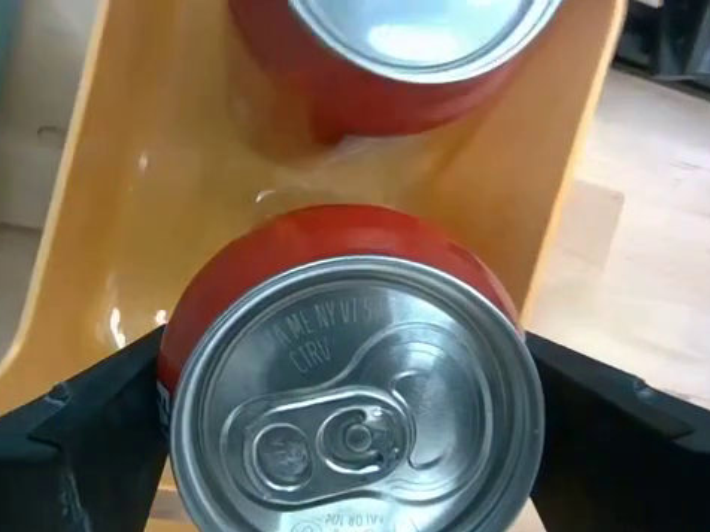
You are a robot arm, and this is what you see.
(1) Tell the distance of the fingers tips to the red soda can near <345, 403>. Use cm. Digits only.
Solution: 4
